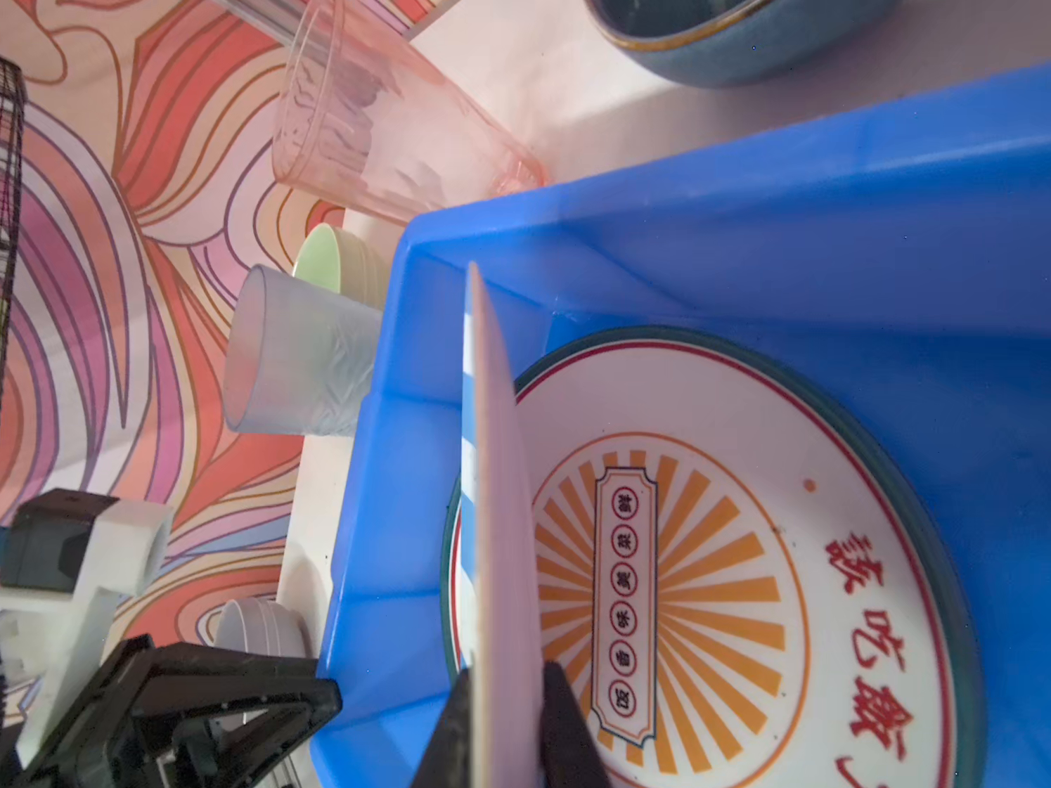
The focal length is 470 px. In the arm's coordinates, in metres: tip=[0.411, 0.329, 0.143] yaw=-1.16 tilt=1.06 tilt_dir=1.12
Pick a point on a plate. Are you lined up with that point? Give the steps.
Plate: pixel (757, 625)
Going straight down, the gripper lands at: (728, 631)
Offset right in the picture ≈ 0.010 m
Offset up in the picture ≈ 0.002 m
Picture right, in the arm's axes = (cos(yaw), sin(yaw)) = (cos(-1.16), sin(-1.16)) = (0.399, -0.917)
Picture up, in the arm's axes = (-sin(yaw), cos(yaw)) = (0.917, 0.399)
Move = offset right × picture right + offset up × picture up = 0.010 × (0.399, -0.917) + 0.002 × (0.917, 0.399) = (0.006, -0.008) m
New position = tip + move = (0.411, 0.329) + (0.006, -0.008) = (0.417, 0.321) m
Length of the move = √(0.006² + (-0.008)²) = 0.010 m
Lined up (within 0.02 m)? 0.010 < 0.02, so yes
